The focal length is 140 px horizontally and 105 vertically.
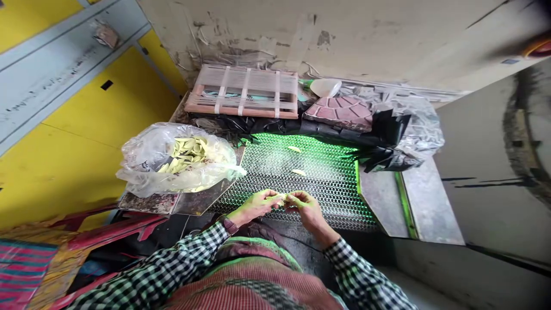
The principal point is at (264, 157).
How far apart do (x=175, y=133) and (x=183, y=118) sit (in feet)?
0.486

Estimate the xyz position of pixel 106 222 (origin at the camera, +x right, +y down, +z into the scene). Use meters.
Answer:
(-1.215, 0.660, 1.043)

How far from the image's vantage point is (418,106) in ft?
1.412

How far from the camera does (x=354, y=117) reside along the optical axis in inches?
14.71

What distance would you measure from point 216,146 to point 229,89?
23.3cm

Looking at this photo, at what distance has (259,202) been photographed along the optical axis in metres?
0.347

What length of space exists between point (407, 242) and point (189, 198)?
1.373m

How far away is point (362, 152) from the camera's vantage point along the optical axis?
1.433 ft

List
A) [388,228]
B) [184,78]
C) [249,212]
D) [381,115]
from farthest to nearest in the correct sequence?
[184,78], [388,228], [381,115], [249,212]

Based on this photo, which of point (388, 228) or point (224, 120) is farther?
point (388, 228)

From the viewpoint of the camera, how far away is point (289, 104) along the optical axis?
38.0 cm

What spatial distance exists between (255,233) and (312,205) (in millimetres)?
270

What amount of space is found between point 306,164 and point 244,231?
392 millimetres

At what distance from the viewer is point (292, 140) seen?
0.557m

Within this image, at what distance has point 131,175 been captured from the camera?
12.86 inches

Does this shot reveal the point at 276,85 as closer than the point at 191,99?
No

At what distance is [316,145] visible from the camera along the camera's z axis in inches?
22.03

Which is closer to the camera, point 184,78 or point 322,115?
point 322,115

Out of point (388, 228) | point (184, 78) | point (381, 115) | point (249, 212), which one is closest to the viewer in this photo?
point (249, 212)

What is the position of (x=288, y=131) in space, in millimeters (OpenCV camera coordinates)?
(71, -101, 386)

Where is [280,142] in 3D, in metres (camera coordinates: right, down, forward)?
(0.066, -0.082, 0.550)

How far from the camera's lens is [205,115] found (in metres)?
0.382

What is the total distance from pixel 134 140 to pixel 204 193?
10.89 inches
